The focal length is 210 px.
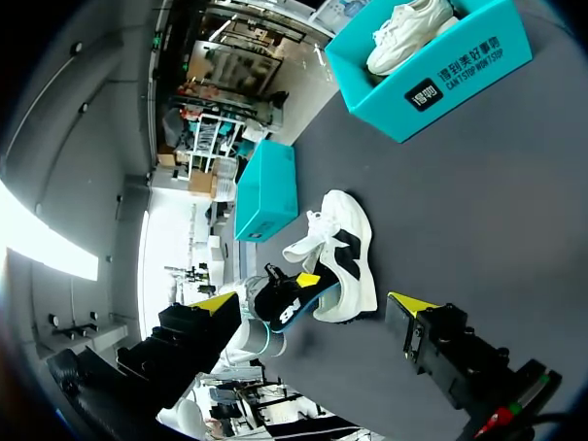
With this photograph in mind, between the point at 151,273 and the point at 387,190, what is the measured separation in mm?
5041

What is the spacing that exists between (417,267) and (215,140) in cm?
405.5

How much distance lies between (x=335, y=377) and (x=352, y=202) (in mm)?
463

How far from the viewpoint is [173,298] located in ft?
4.877

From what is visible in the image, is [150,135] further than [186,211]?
No

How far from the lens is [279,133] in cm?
328.9

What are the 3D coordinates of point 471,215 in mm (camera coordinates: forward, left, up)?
(216, -260, 9)

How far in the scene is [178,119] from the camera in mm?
2707

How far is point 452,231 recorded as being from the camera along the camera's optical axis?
9.66 inches

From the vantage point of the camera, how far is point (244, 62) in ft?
12.838

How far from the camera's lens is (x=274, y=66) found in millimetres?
4135

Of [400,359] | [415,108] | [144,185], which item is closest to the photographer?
[415,108]

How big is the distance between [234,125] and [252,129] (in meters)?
0.374

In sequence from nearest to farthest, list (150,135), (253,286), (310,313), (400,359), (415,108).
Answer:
(415,108) → (400,359) → (253,286) → (310,313) → (150,135)

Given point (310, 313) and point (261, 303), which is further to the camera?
point (310, 313)

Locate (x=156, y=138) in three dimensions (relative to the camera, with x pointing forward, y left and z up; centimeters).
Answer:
(383.0, 335.5, 195.1)

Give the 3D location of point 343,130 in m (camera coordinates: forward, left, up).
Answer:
(0.516, -0.133, 0.250)

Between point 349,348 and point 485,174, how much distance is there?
0.457 m

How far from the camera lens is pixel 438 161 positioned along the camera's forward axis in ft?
0.891

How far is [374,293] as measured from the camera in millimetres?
360

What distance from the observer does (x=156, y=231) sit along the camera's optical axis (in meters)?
4.110

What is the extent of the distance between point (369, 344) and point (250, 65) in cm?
572.0

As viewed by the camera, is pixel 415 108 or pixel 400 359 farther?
pixel 400 359
